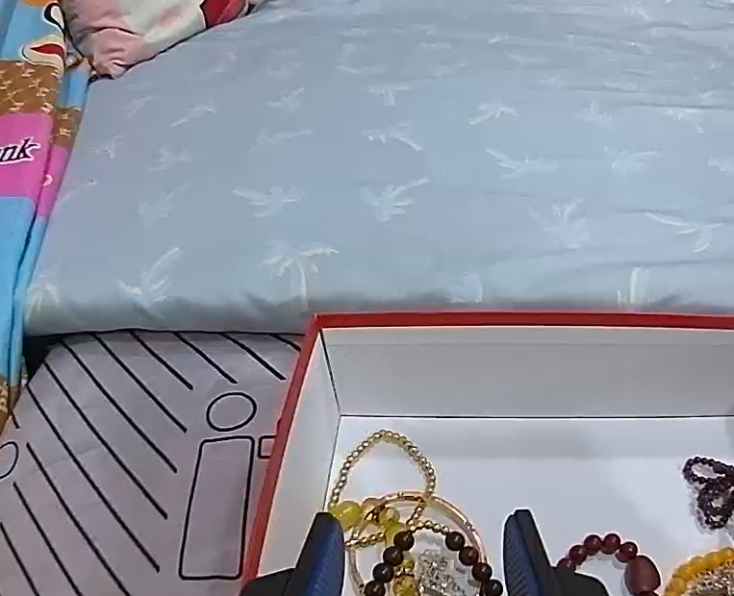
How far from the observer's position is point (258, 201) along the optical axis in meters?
0.377

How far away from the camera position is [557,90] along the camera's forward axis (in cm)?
49.8

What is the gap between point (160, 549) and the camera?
233 mm

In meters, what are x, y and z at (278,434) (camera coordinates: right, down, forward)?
(-0.032, 0.047, 0.204)

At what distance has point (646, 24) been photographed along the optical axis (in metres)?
0.702

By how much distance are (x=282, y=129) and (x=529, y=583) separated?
42.9 cm

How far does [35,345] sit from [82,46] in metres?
0.516

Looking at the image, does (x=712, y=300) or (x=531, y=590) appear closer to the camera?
(x=531, y=590)

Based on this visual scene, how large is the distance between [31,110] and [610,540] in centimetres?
55.7

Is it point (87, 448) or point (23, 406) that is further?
point (23, 406)

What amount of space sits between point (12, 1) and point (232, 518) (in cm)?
68.2

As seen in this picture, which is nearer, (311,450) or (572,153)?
(311,450)

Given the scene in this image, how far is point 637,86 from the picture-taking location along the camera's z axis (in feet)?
1.683

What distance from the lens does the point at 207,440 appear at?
0.279 meters

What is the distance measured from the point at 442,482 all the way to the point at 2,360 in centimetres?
27.6

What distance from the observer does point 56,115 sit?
1.600ft

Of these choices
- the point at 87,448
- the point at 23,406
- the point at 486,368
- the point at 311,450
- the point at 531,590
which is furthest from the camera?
the point at 23,406

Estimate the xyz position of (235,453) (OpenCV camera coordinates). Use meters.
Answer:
(-0.064, 0.073, 0.271)

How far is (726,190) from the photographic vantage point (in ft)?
1.167

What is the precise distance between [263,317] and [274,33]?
21.86 inches

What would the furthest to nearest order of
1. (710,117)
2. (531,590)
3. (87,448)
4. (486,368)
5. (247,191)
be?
(710,117), (247,191), (87,448), (486,368), (531,590)

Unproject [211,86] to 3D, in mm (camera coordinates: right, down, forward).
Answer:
(-165, -224, 580)

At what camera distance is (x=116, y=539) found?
0.238m
